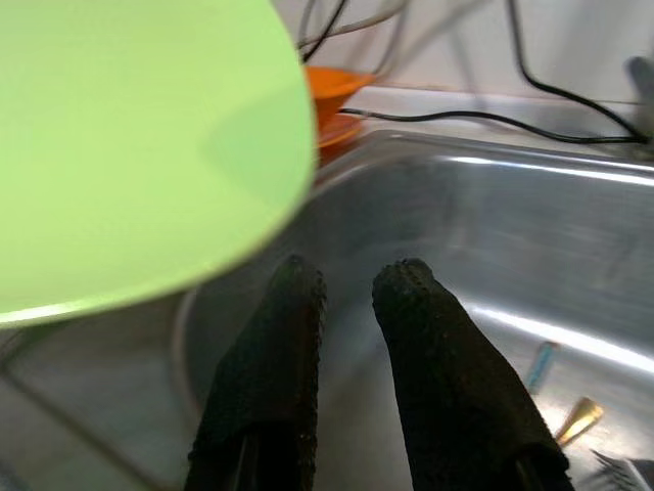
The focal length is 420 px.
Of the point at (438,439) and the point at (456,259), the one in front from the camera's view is the point at (438,439).
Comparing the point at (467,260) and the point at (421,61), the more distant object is the point at (421,61).
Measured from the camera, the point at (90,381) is 15.0 cm away.
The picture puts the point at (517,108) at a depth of 43.7 cm.
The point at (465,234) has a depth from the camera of 40.2 cm.
